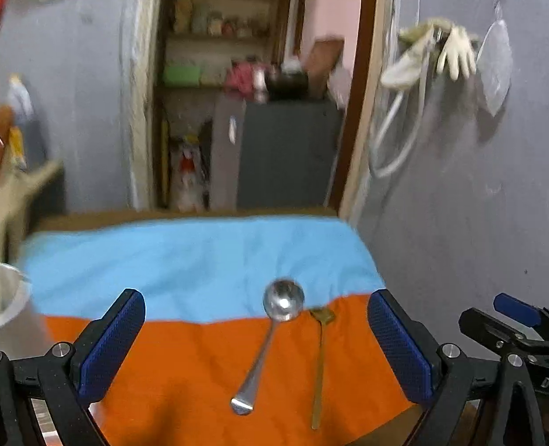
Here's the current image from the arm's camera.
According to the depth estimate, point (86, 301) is 218mm from the camera.
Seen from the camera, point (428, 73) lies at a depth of 602mm.
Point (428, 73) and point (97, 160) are 953mm apart.
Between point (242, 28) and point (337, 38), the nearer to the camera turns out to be point (337, 38).
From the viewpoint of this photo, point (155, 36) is 531mm away.
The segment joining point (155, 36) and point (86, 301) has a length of 655mm.
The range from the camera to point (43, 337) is 98mm.
